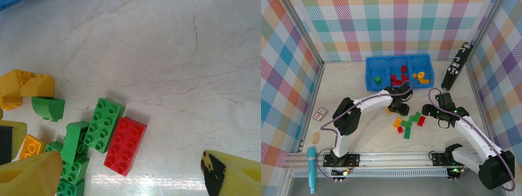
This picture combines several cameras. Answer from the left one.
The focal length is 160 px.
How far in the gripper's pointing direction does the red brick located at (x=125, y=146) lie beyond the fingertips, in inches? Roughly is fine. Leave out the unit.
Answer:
3
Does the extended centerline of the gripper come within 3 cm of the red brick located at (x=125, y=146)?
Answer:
No
